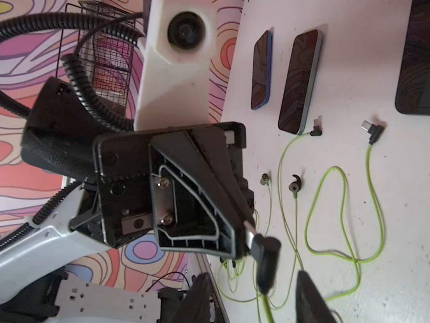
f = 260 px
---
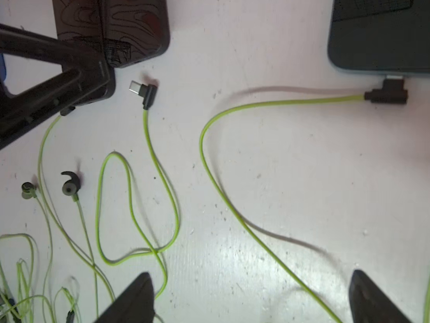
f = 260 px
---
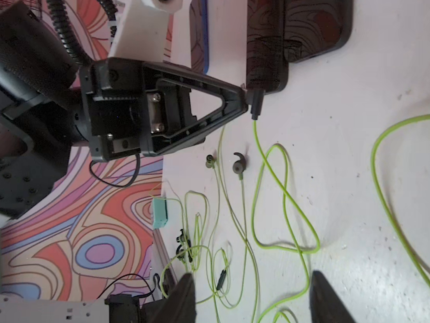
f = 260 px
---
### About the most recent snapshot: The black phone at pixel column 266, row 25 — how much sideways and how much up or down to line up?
right 1.2 cm, then up 6.2 cm

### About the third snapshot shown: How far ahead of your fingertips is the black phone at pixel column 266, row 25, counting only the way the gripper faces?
24.1 cm

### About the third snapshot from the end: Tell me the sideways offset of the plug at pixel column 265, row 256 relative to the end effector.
right 0.4 cm

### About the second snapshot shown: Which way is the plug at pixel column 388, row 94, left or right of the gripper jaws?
right

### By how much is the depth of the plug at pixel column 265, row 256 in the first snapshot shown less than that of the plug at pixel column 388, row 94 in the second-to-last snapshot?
3.4 cm

